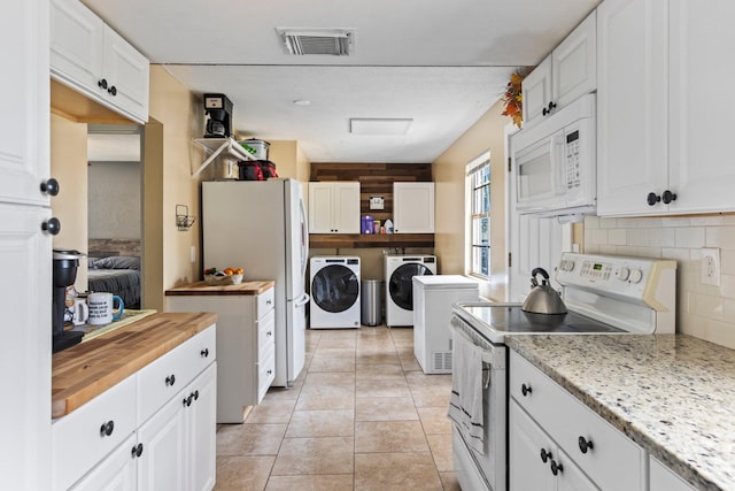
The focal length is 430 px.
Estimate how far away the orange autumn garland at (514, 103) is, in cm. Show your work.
Opposite edges: (518, 71), (517, 127)
True size ≈ 33.5 cm
Size in pixels = √((518 - 517)² + (127 - 71)²) = 56 px
Distance = focal length · true size / size in pixels = 430 · 33.5 / 56 = 257.2 cm
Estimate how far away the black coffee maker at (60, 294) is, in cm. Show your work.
Opposite edges: (67, 249), (67, 348)
True size ≈ 32.9 cm
Size in pixels = 348 - 249 = 99 px
Distance = focal length · true size / size in pixels = 430 · 32.9 / 99 = 142.9 cm
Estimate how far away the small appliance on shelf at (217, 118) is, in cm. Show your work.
Opposite edges: (217, 93), (217, 137)
True size ≈ 34.2 cm
Size in pixels = 137 - 93 = 44 px
Distance = focal length · true size / size in pixels = 430 · 34.2 / 44 = 334.2 cm
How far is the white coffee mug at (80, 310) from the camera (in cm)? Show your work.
Opposite edges: (81, 298), (80, 325)
True size ≈ 11.0 cm
Size in pixels = √((81 - 80)² + (325 - 298)²) = 27 px
Distance = focal length · true size / size in pixels = 430 · 11.0 / 27 = 175.2 cm
